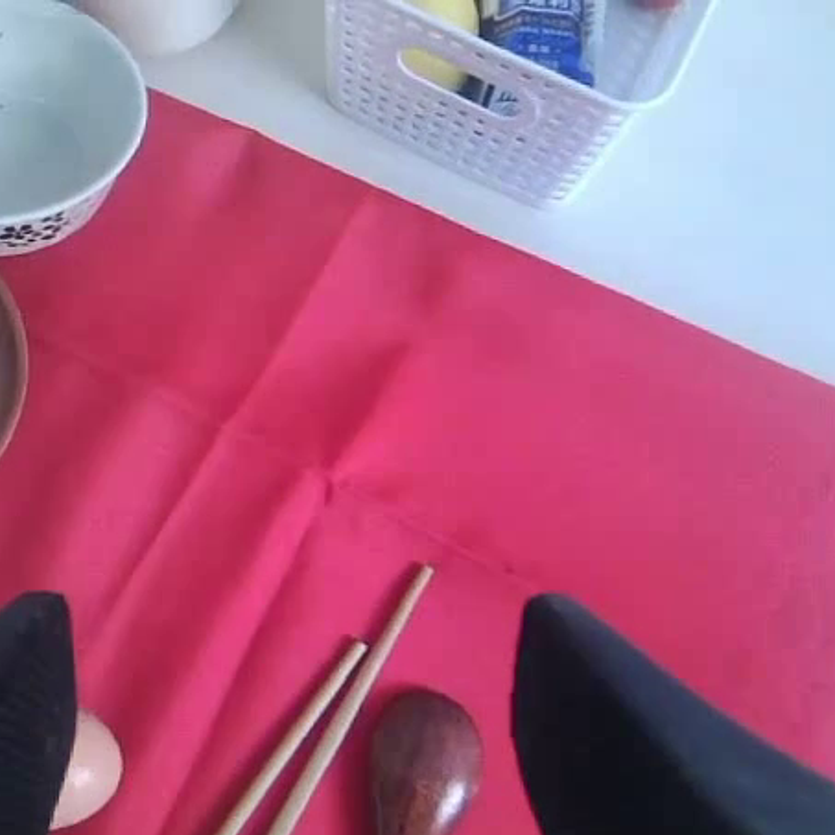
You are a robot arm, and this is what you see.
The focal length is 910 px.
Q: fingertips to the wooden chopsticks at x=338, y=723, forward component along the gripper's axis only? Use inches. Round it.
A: About 7in.
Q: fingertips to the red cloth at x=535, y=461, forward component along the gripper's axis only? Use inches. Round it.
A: About 9in.
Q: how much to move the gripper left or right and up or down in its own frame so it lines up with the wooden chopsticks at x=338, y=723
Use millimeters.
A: 18mm right and 154mm down.
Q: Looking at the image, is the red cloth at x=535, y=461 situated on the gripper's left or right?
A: Right.
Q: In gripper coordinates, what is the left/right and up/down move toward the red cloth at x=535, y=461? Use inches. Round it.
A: 4in right and 3in down.
